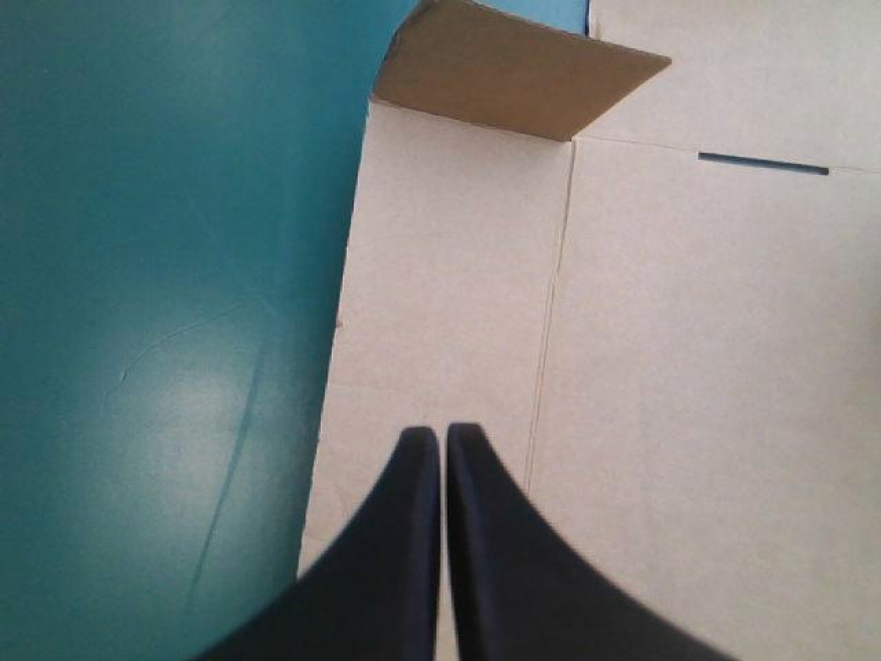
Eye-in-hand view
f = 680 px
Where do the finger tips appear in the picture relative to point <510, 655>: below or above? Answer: In the picture, the finger tips are above point <510, 655>.
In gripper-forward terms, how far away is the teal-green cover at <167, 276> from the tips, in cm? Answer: Approx. 21.8 centimetres.
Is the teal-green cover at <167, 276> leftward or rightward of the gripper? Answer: Left, as far as I can tell.
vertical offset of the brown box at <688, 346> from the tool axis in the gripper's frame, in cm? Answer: It's 6.0 centimetres down.
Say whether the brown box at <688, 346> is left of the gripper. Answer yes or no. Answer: No.
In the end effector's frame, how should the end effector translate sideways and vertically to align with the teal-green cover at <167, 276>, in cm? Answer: Move 13.1 centimetres left and 3.8 centimetres down.
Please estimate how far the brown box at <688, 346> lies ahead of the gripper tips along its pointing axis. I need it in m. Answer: Estimated 0.182 metres.
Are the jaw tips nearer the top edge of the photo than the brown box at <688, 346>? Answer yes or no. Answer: No.
